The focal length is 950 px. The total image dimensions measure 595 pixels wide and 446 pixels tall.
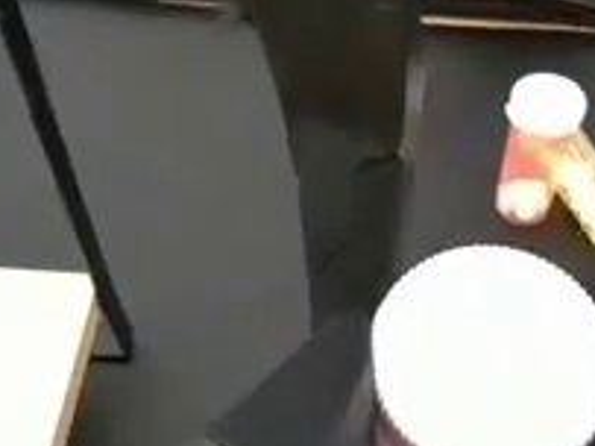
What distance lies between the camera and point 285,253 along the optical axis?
1.227 ft

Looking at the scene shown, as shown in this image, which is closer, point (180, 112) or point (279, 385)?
point (279, 385)

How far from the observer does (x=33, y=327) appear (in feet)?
0.99

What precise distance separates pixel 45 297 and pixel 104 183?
0.10 m

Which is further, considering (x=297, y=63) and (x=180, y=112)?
(x=180, y=112)

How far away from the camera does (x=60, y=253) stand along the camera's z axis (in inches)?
14.82

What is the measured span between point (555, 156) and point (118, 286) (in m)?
0.17

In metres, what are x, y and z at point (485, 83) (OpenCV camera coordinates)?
(0.086, -0.064, 0.428)

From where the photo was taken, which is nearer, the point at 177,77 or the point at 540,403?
the point at 540,403

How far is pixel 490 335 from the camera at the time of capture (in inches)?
4.15

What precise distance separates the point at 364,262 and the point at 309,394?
0.06 meters

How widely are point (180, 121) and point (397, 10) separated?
1.001 feet

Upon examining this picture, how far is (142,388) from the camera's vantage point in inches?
13.40

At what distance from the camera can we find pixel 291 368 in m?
0.09

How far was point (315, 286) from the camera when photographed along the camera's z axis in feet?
0.46

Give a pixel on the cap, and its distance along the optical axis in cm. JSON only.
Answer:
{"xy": [493, 359], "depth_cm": 10.4}

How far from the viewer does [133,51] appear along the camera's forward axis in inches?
17.53

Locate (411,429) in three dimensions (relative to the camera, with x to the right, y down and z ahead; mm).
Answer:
(12, 22, 101)
